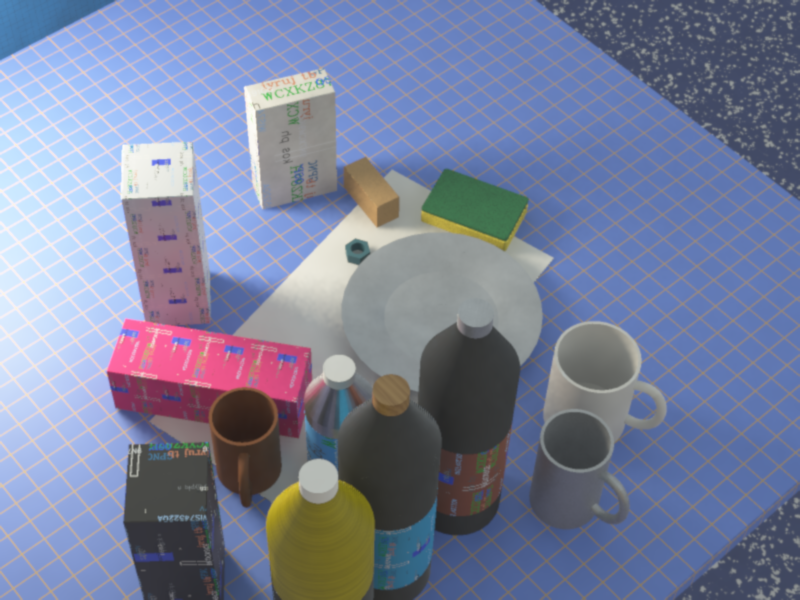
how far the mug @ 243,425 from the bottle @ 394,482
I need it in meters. 0.31 m
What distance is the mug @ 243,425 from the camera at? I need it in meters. 1.49 m
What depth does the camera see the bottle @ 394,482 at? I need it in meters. 1.22 m
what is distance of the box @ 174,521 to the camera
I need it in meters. 1.24 m
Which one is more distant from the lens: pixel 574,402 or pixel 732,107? pixel 732,107
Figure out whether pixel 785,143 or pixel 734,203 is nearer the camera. pixel 734,203
